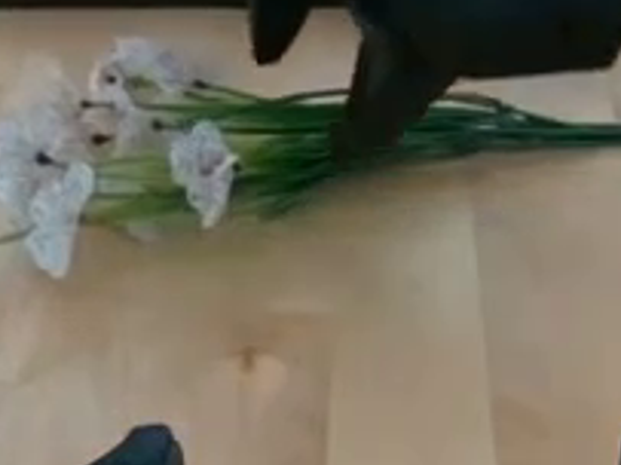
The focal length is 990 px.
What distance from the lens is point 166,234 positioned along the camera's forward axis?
13.90 inches

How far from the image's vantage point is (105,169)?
323mm

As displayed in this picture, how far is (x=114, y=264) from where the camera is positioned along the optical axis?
34.2cm

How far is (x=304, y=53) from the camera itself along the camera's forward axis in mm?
451

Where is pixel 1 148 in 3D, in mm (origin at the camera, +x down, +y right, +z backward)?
(-26, -99, -320)

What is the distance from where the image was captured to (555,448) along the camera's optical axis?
0.274 metres

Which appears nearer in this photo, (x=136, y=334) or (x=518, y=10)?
(x=518, y=10)

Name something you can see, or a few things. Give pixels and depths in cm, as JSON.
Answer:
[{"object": "white spray", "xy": [249, 148], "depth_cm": 34.9}]

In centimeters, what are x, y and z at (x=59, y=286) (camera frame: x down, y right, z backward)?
(1.8, -8.4, -33.4)

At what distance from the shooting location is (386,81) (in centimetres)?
30.8

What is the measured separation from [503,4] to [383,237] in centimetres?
11.9

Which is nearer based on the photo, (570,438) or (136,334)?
(570,438)

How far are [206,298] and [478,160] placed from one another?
0.123 m

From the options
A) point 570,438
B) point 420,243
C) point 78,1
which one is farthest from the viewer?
point 78,1

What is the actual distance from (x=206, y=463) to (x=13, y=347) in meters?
0.081

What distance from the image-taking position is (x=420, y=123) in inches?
14.96

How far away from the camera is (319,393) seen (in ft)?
0.961
